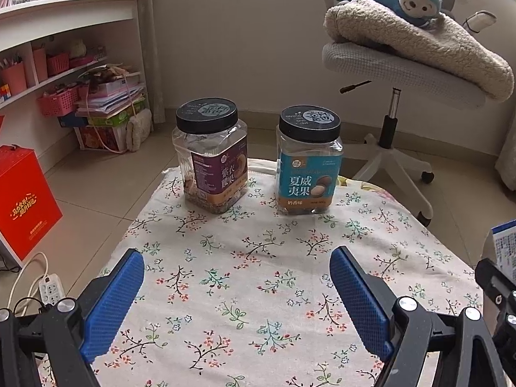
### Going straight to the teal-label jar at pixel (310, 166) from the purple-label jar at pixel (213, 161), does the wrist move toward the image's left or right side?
right

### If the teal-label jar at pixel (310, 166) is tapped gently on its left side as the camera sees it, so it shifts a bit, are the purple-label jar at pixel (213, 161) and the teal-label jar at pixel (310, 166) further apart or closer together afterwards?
further apart

